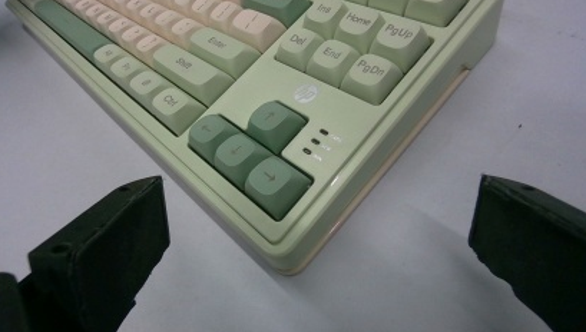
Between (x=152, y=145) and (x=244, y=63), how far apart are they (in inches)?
2.23

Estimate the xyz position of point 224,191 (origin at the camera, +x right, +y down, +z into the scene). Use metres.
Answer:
(-0.026, 0.009, 0.116)

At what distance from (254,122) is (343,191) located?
0.141ft

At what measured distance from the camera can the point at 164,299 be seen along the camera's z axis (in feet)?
0.399

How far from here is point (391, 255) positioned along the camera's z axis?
0.371 feet

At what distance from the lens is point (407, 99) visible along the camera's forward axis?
117mm

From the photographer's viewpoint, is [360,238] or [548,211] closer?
[548,211]

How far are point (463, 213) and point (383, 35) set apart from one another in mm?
75

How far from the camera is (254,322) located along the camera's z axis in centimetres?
11.0

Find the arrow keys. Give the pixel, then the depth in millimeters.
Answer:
(247,145), 116 millimeters

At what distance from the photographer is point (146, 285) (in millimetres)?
126

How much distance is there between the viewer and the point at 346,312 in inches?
4.19

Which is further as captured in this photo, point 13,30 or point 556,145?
point 13,30

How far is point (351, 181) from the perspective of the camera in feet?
0.363

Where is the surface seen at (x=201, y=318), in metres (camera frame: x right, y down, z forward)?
(-0.034, 0.057, 0.115)

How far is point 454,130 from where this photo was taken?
13.4 cm

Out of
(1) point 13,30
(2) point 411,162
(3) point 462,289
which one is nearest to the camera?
(3) point 462,289

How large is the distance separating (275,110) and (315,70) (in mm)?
26
